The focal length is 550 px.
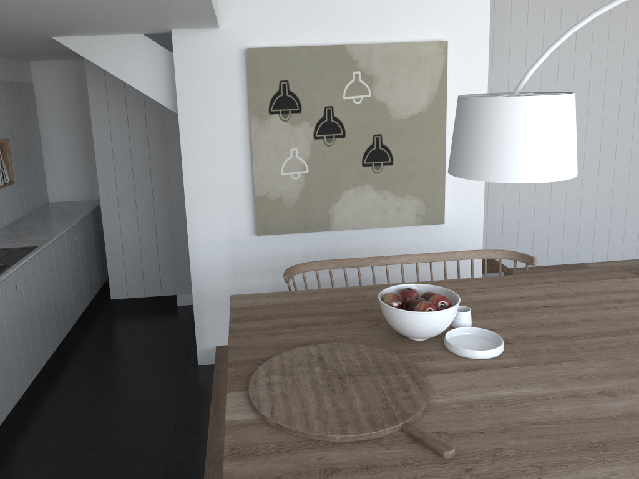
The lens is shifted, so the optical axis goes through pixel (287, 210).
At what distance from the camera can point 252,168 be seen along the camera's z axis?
12.1 feet

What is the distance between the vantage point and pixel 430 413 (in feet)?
5.48

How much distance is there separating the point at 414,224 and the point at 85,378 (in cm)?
250

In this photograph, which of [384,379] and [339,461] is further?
[384,379]

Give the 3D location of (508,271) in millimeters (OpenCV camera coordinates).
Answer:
(1850, 517, 4621)

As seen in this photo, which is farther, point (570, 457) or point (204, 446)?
point (204, 446)

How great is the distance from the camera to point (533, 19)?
4.85 m

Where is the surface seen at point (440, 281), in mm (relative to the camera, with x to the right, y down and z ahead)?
(782, 365, 2811)

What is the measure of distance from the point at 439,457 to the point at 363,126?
8.13 ft

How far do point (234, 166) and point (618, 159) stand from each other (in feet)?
12.4

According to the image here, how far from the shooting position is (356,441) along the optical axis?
5.09ft

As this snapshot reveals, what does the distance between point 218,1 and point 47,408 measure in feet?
9.07

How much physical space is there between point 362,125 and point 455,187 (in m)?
0.81

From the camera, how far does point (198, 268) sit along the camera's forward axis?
378cm

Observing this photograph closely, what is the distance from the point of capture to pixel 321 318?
2.41m

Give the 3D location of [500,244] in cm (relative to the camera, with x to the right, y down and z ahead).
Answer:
(203, 33, 524)

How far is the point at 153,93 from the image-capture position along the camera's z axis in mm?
3690

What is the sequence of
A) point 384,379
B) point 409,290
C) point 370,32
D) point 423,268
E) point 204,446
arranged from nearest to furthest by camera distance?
point 384,379
point 409,290
point 204,446
point 370,32
point 423,268

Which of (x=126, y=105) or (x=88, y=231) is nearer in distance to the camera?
(x=126, y=105)

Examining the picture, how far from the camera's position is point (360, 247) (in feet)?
12.6

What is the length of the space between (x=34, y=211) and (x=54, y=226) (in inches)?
33.2

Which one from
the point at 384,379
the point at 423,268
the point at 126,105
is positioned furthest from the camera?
the point at 126,105

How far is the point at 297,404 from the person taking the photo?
171 cm
